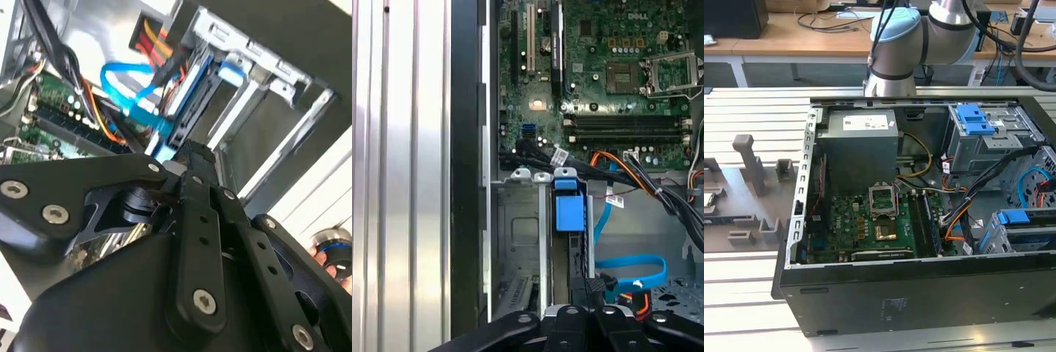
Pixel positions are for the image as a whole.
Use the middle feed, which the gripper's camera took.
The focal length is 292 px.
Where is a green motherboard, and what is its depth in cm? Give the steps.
Pixel: (620, 89)
Edges: (500, 85), (683, 85)
Size in the image = 683 - 500 = 183 px
True size ~ 23.3 cm
Depth = focal length * true size / size in the image = 292 * 23.3 / 183 = 37.2 cm
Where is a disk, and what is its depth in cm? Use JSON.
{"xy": [570, 211], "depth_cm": 22.3}
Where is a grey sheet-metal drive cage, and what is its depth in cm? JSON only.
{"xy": [518, 221], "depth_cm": 37.4}
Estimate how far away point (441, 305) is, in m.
0.368
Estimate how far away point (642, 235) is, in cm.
38.3
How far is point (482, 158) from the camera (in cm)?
21.1
